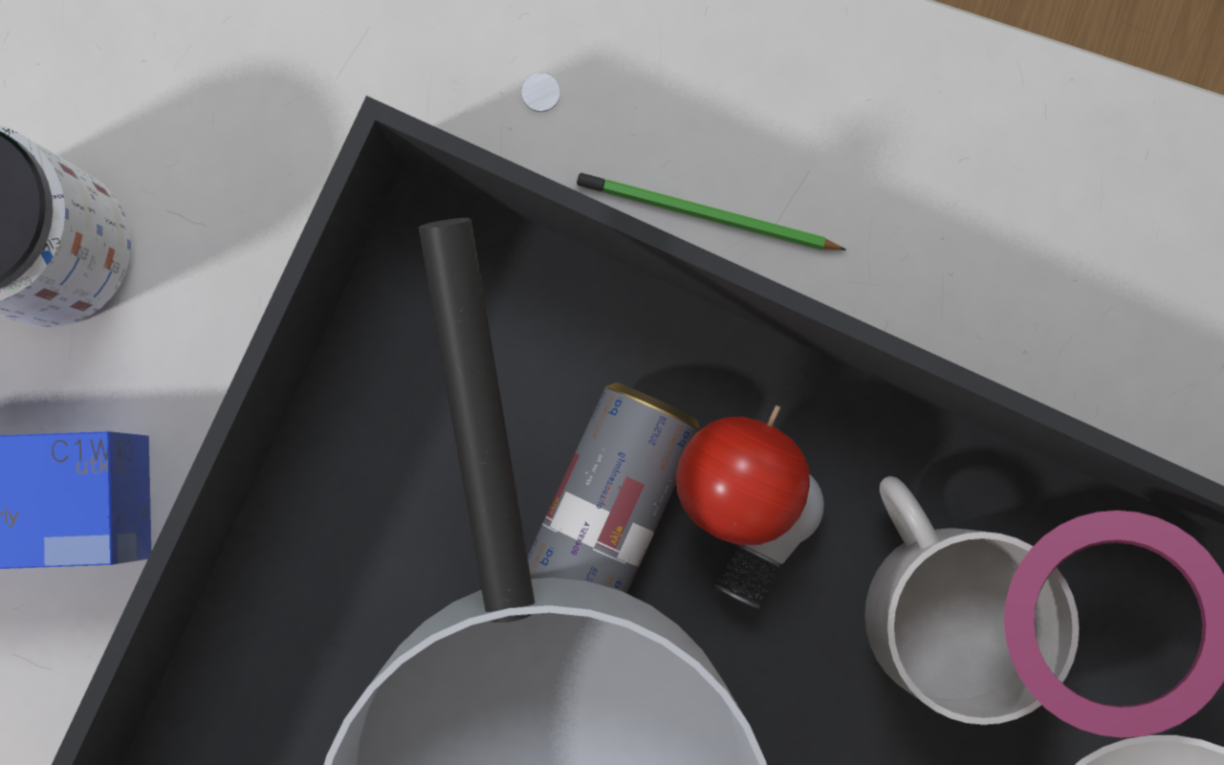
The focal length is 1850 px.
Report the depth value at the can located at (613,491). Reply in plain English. The camera is separated from the can located at (613,491) by 91.1 cm.
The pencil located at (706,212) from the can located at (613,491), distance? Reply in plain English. The vector from the pencil located at (706,212) to the can located at (613,491) has a length of 16.1 cm.
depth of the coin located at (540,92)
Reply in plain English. The camera depth at the coin located at (540,92) is 97.6 cm.
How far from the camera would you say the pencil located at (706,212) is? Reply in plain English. In camera coordinates, the pencil located at (706,212) has a depth of 96.8 cm.
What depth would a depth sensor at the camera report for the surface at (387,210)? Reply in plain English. The camera sees the surface at (387,210) at a depth of 97.2 cm.
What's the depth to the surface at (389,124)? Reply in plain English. The surface at (389,124) is at a depth of 85.6 cm.
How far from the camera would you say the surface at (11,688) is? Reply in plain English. Relative to the camera, the surface at (11,688) sits at a depth of 96.2 cm.
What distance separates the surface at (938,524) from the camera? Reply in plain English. From the lens, the surface at (938,524) is about 96.3 cm away.
